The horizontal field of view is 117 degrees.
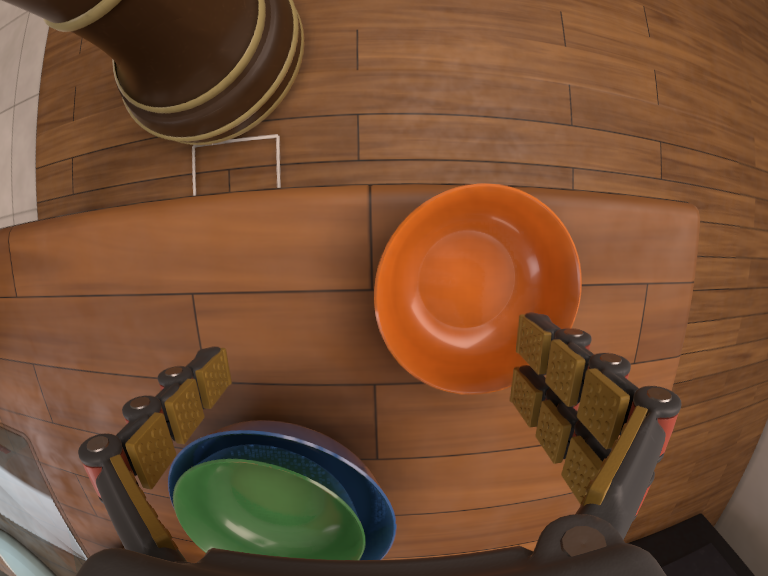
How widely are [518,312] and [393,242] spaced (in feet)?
0.30

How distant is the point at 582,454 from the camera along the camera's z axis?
10.2 cm

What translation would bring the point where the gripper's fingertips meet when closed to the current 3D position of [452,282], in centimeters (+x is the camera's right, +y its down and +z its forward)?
(4.4, -3.7, 4.1)

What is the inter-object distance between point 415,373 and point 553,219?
0.10 meters

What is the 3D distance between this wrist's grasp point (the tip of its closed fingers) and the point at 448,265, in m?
0.07

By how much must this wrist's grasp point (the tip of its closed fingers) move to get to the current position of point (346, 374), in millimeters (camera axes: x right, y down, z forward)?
(-17, 18, 60)

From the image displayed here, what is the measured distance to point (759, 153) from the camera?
955mm

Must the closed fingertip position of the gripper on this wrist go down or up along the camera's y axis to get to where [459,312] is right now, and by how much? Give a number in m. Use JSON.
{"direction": "up", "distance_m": 0.020}

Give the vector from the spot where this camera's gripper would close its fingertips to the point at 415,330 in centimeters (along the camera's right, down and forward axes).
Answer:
(2.3, -1.1, 3.9)

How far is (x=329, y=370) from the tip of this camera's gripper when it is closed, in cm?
6.7

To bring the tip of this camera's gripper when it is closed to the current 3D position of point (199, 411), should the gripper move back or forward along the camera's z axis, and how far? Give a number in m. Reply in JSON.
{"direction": "back", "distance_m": 0.037}

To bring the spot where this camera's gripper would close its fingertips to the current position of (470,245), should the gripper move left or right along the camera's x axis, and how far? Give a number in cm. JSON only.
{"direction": "right", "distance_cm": 5.3}

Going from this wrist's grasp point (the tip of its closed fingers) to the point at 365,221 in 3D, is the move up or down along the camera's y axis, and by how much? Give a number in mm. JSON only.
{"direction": "up", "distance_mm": 71}

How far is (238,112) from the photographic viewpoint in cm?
80.6

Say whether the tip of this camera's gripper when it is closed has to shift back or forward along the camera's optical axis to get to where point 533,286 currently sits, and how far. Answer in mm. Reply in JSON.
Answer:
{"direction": "forward", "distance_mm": 36}

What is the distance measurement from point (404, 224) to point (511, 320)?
91 millimetres

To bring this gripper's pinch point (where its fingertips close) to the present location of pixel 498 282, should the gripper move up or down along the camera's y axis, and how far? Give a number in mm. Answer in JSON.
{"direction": "up", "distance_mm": 37}

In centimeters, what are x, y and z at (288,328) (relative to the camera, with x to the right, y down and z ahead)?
(-5.7, 2.4, 21.7)

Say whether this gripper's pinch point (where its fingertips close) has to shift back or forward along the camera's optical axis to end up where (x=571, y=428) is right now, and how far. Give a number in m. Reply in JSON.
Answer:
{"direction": "back", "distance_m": 0.046}

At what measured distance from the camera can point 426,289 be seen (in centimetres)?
20.7
